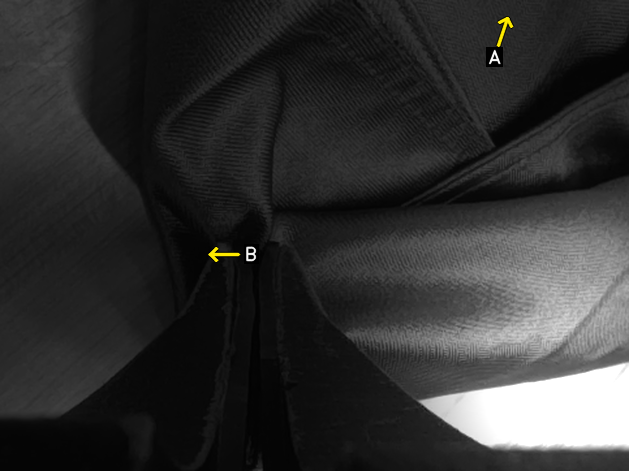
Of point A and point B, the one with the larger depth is point A.
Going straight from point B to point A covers 9.2 centimeters.
